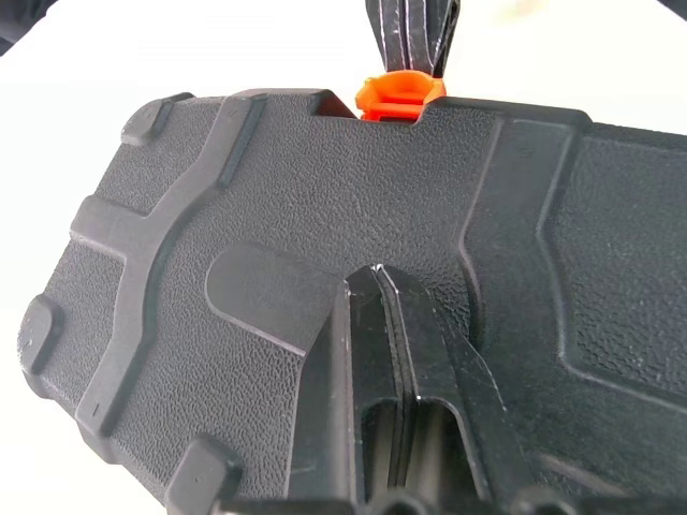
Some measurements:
How far apart are the textured lid at (269, 215) and the point at (512, 218) in real space, point to point? I need it in inches. Answer in JSON. Answer: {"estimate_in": 3.0}
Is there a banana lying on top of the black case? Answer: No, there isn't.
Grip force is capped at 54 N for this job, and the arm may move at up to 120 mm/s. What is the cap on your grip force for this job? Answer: 54 N
For this image, determine the depth of the point at (440, 246). I need it in inches. Answer in JSON. Answer: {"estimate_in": 4.2}
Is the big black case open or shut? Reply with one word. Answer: Shut
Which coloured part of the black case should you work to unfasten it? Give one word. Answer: Orange
